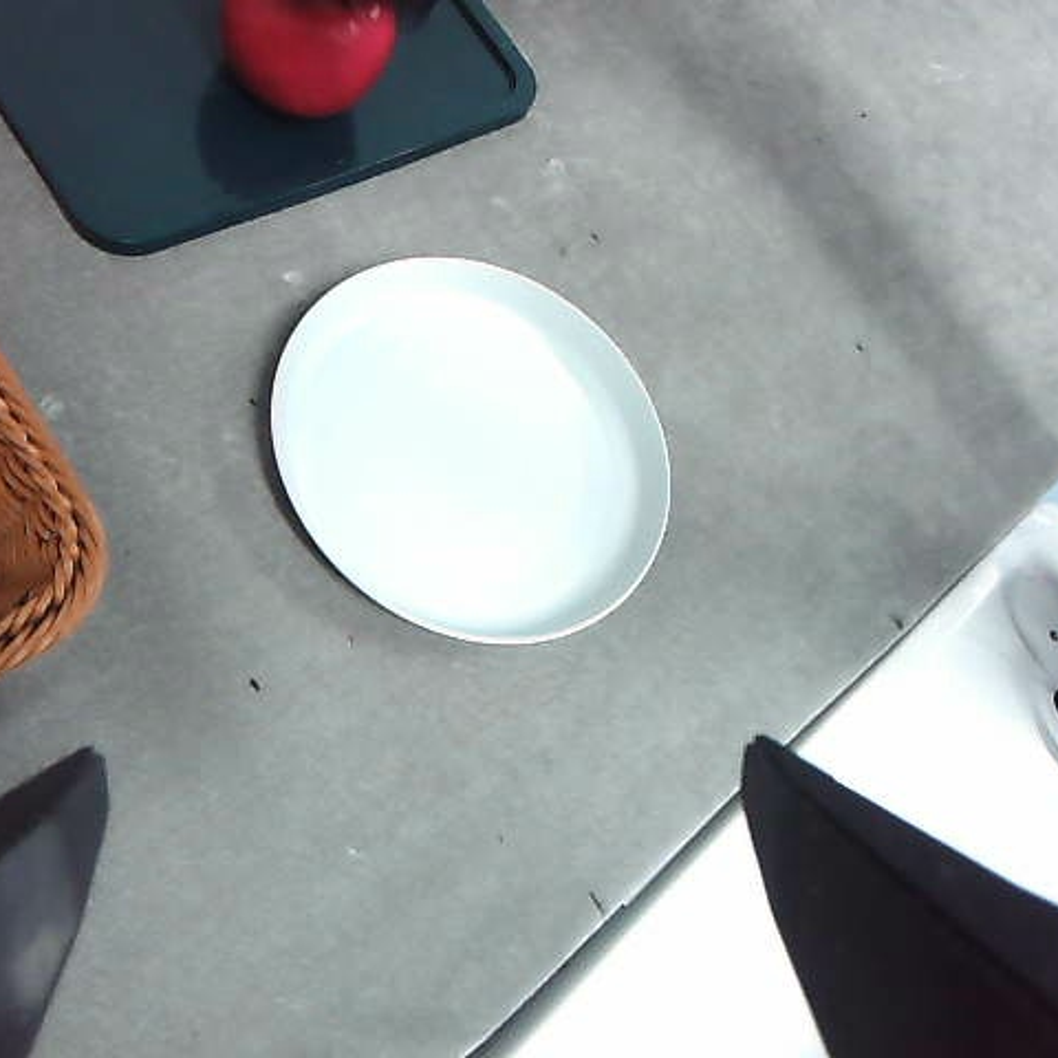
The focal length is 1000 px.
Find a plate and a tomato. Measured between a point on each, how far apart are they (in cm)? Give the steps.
Plate: at (468, 446), depth ≈ 45.4 cm
Tomato: at (305, 47), depth ≈ 45.0 cm
Difference in the image plane ≈ 19.3 cm
Depth difference = 45.4 - 45.0 = 0.4 cm
Straight-line distance = √(difference in the image plane² + depth difference²) = √(19.3² + 0.4²) = 19.3 cm
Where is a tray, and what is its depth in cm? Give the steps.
Position in the image: (126, 135)
Edge pixels: (12, 127), (501, 127)
Size in pixels = 501 - 12 = 489 px
Actual size ≈ 24.5 cm
Distance = focal length × actual size / size in pixels = 1000 × 24.5 / 489 = 50.1 cm
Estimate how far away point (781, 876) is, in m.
0.11
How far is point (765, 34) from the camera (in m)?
0.65
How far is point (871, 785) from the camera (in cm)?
45.9
